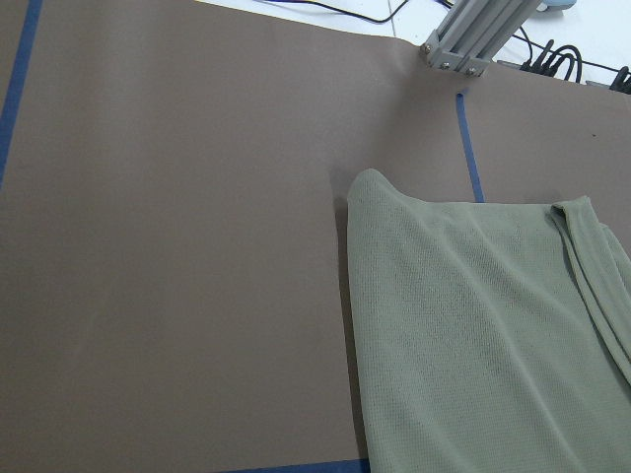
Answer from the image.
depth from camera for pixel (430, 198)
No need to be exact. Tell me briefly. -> I'd say 43cm.
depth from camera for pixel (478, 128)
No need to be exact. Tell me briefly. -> I'd say 48cm.
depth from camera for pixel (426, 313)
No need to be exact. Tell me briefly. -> I'd say 37cm.
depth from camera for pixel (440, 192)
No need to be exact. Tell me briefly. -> I'd say 43cm.
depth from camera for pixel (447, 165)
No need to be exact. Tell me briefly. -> I'd say 45cm.
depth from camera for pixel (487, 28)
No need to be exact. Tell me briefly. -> I'd say 45cm.
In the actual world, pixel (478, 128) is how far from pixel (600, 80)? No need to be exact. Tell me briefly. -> Somewhere around 42cm.
